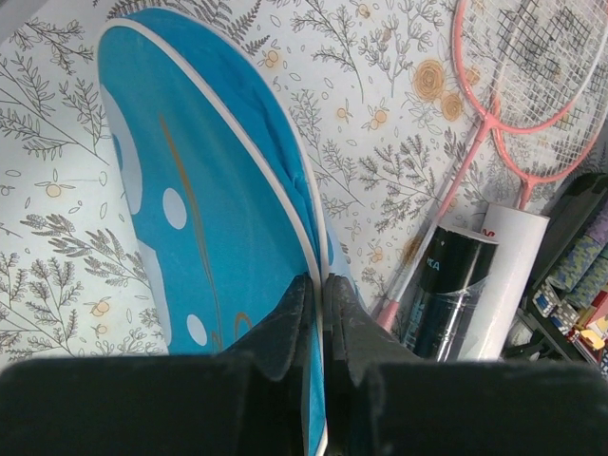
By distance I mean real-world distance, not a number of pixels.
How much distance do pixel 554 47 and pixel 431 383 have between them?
53.4 centimetres

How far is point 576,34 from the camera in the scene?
1.450 ft

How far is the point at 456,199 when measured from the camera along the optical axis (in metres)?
0.455

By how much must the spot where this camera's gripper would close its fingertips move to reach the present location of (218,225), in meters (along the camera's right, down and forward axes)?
(-0.042, -0.021, 0.023)

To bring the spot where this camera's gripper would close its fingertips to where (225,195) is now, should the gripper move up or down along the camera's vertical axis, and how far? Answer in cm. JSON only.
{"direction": "up", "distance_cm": 3.3}

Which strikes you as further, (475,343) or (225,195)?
(475,343)

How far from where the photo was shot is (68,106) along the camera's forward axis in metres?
0.296

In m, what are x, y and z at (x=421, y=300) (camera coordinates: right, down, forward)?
(0.128, 0.079, 0.436)

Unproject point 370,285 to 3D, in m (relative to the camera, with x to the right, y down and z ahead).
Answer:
(0.073, 0.063, 0.441)

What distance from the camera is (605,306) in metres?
0.508

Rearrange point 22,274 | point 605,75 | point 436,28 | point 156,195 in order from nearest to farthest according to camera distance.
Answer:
point 156,195
point 22,274
point 436,28
point 605,75

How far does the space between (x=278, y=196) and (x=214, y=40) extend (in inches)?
2.49

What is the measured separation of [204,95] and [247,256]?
62 mm

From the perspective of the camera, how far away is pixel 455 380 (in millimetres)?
31

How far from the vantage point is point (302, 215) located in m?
0.132

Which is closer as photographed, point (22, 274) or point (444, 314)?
point (22, 274)

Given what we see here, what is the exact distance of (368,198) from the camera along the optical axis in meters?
0.410

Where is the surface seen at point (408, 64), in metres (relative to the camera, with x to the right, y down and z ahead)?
(0.101, -0.157, 0.387)

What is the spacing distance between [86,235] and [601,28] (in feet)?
1.904

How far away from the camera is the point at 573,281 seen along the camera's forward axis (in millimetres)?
475

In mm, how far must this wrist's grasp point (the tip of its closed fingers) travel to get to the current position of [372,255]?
290

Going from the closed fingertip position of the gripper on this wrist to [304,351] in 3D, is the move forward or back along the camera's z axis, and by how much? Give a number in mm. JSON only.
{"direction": "back", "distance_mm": 68}

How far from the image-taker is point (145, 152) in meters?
0.202

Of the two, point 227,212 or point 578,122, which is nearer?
point 227,212

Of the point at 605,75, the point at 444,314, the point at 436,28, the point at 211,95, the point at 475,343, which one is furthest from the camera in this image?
the point at 605,75

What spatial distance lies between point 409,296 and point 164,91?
1.225 ft

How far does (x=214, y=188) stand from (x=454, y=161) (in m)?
0.345
